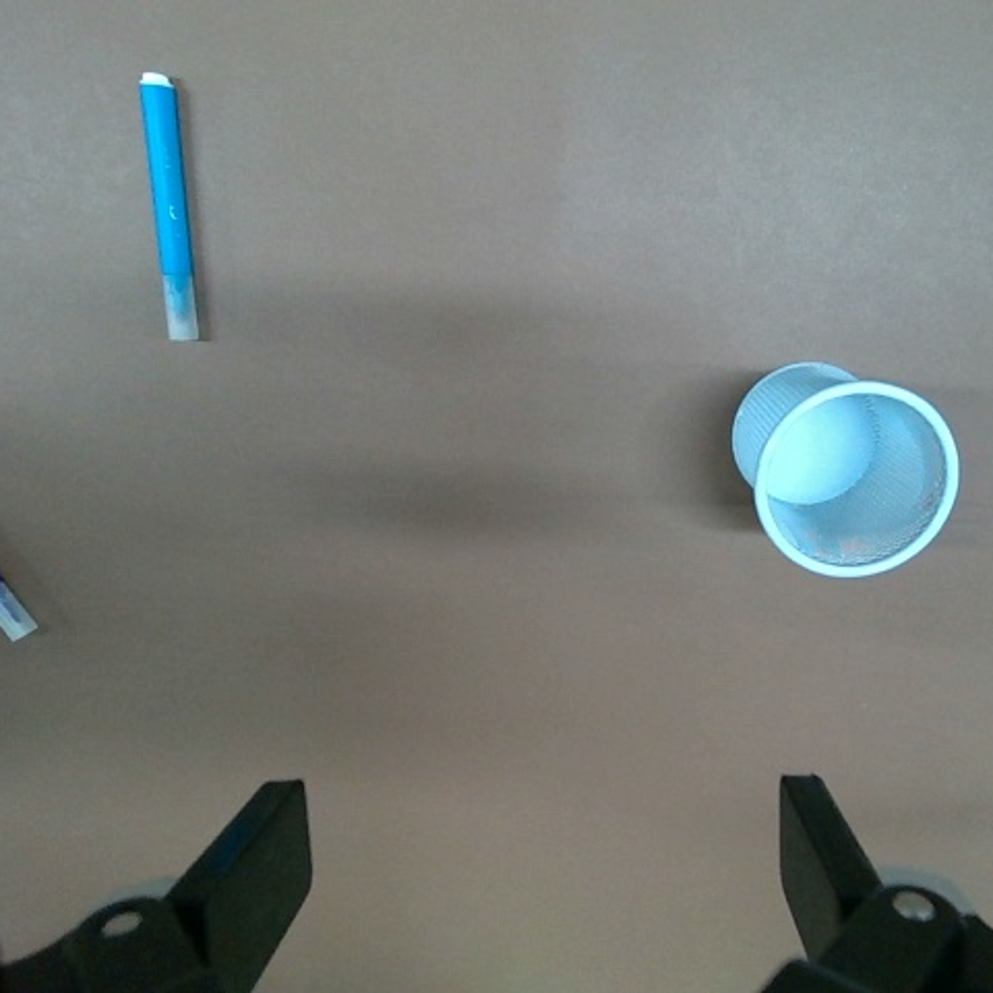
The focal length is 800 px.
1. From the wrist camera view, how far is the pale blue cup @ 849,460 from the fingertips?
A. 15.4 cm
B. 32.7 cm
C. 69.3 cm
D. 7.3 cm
B.
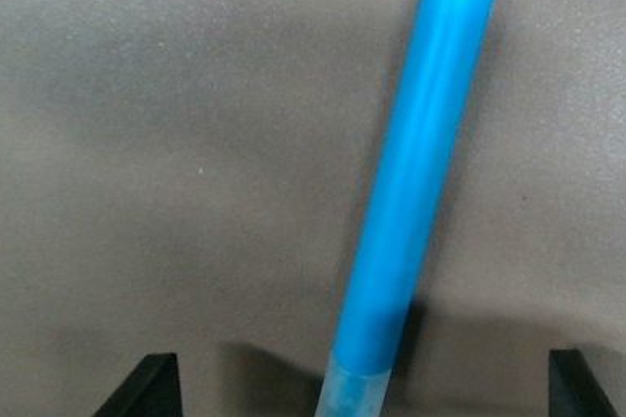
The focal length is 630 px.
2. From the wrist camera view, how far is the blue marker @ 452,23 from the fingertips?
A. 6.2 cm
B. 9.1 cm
B.
